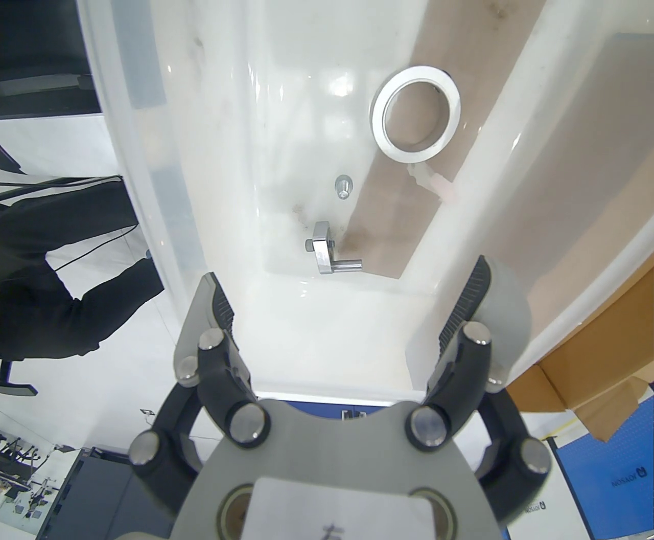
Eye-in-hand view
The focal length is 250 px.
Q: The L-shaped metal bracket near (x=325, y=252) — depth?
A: Approximately 18 cm.
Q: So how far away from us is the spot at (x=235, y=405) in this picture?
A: Approximately 7 cm.
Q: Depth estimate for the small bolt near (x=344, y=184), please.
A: Approximately 17 cm.
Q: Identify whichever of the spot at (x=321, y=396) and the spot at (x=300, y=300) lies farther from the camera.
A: The spot at (x=300, y=300).
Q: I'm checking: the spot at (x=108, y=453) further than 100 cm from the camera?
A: Yes.
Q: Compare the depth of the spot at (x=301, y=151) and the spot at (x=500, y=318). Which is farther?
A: The spot at (x=301, y=151).
